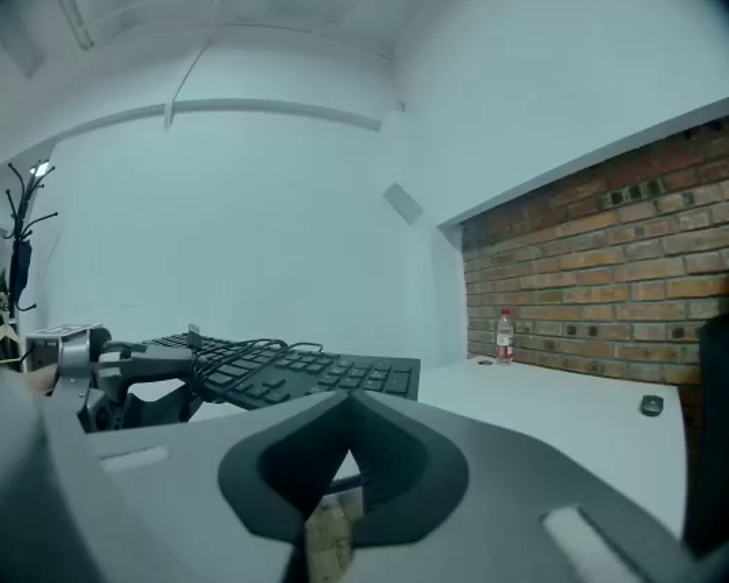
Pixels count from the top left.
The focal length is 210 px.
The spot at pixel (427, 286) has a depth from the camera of 105 centimeters.
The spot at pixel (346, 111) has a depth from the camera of 106 centimeters.
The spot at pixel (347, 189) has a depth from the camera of 107 centimeters.
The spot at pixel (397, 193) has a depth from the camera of 106 centimeters.
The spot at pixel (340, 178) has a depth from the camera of 106 centimeters.
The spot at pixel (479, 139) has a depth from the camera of 73 centimeters.
